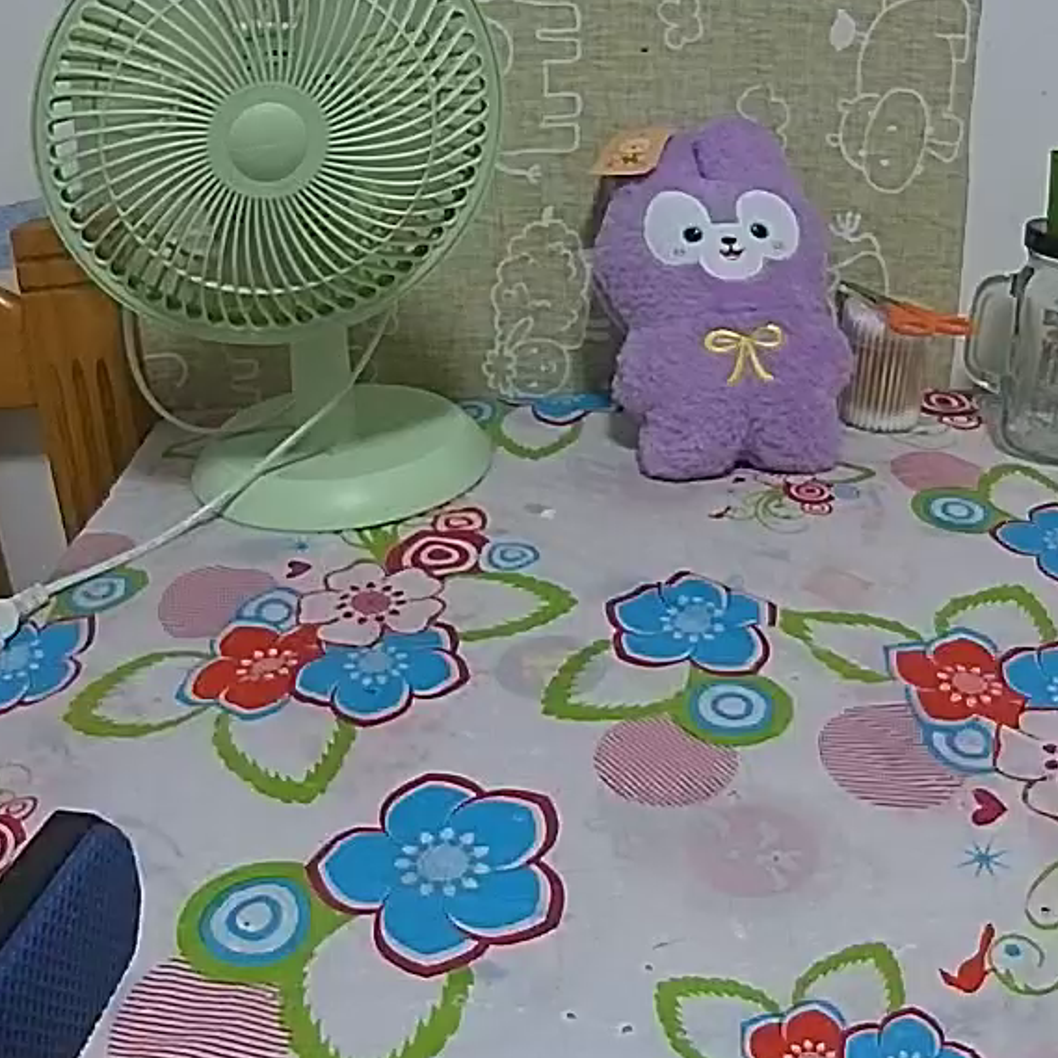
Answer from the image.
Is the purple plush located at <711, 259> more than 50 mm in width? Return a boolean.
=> true
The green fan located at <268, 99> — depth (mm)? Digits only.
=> 452
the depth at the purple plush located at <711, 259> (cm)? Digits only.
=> 63.6
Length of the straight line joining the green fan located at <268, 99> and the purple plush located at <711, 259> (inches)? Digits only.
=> 10.9
